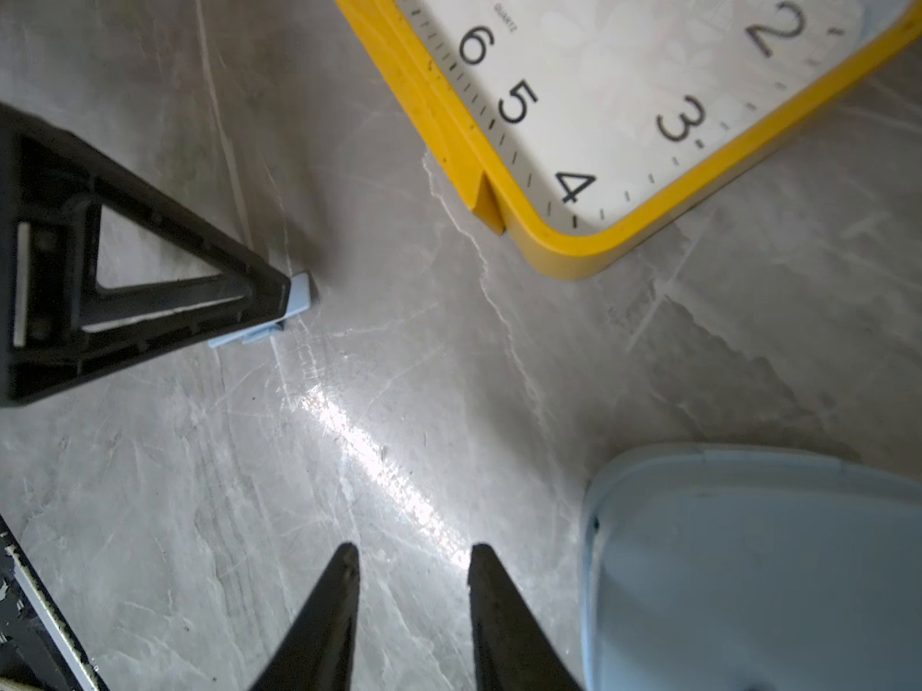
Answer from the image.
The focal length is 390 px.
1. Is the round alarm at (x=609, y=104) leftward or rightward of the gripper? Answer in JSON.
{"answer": "right"}
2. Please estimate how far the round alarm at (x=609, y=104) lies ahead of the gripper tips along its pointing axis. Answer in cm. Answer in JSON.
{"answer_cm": 6.3}
